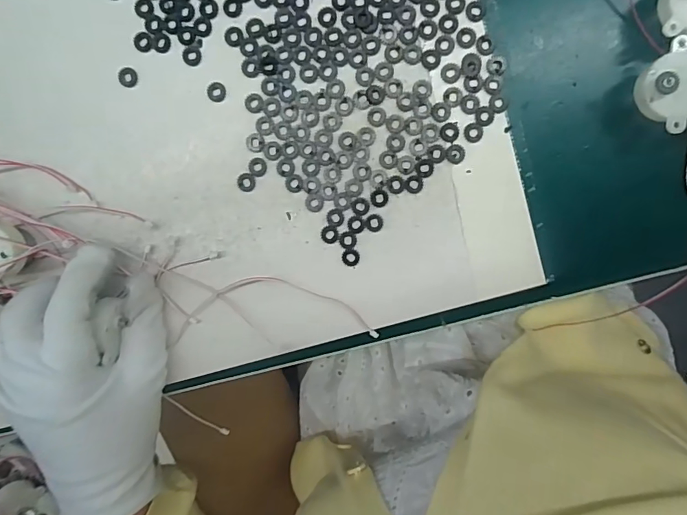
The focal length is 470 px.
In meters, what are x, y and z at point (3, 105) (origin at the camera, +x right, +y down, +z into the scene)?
(-0.199, -0.089, 0.278)

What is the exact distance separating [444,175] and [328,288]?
3.69 inches

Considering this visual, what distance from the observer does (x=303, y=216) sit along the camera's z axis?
27.3 cm

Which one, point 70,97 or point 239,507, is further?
point 239,507

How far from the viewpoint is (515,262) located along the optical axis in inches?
10.65

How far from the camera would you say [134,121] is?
0.274 metres

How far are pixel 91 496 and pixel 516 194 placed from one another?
0.963 ft

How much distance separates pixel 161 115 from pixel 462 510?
0.878 ft

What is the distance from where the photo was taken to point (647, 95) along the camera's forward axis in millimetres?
231

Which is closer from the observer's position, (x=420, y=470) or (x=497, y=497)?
(x=497, y=497)

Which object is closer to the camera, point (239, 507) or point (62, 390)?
point (62, 390)

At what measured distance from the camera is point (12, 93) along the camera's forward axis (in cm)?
27.6

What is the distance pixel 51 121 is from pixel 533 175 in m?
0.281

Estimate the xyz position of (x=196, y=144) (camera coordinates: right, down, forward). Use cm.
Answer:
(-8.6, -6.6, 27.4)

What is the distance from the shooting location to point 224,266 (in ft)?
0.908

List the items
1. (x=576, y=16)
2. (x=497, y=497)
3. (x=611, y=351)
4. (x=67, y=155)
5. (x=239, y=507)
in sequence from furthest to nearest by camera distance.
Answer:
(x=239, y=507) → (x=611, y=351) → (x=67, y=155) → (x=576, y=16) → (x=497, y=497)

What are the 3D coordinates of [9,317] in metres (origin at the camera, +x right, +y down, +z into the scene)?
(-0.174, 0.031, 0.248)

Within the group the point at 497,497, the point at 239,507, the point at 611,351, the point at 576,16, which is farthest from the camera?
the point at 239,507

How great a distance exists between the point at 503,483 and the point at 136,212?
0.818 feet

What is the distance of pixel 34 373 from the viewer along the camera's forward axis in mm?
243

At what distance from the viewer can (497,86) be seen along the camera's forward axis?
10.09 inches

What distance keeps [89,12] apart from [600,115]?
29.1 cm

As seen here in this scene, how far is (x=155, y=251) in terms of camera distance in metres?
0.281
